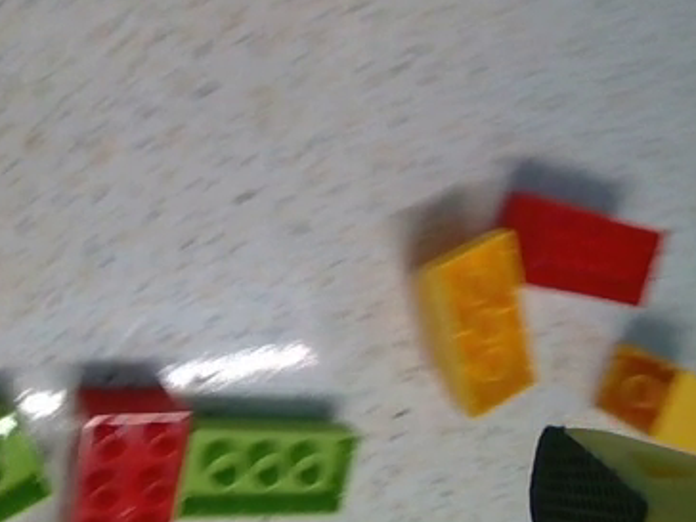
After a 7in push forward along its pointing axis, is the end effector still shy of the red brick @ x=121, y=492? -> No.
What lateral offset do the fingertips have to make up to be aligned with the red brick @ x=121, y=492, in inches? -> Left: 1.6in.
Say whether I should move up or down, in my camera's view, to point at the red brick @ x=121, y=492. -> Down.
